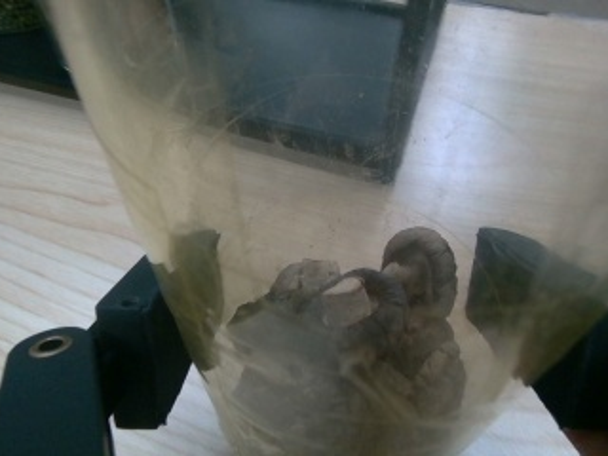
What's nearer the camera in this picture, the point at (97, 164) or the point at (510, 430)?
the point at (510, 430)
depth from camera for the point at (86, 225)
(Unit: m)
0.184 m
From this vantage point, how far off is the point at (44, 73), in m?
0.257 m
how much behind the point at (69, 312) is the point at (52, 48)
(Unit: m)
0.127 m
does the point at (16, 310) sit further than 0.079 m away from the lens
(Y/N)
Y
